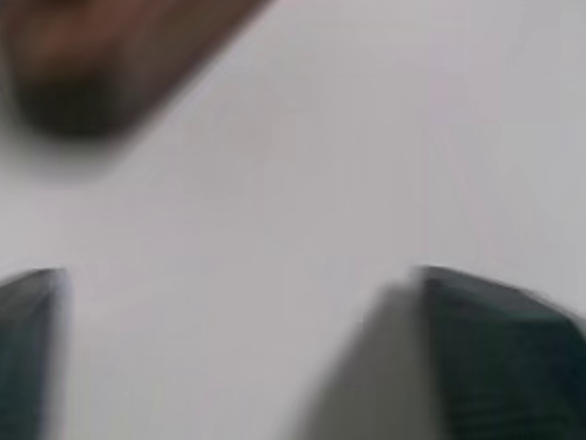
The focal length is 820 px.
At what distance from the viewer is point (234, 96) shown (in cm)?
14.1

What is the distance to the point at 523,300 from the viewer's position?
94 millimetres

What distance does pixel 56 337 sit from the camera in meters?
0.11

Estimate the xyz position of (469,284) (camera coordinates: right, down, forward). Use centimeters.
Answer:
(2.1, 0.8, 10.4)

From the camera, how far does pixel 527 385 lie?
0.257 ft

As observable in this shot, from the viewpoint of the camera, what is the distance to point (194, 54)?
0.14m

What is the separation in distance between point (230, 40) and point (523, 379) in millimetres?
90

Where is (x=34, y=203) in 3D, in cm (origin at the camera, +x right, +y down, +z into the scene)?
(-4.0, -0.3, 12.3)

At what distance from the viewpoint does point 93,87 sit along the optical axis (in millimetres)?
123

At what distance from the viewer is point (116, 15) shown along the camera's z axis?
12.4 cm

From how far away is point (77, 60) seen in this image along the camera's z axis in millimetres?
119

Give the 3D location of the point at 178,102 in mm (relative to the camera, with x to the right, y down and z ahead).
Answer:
(-20, -20, 139)

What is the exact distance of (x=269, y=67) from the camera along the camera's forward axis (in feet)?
0.48
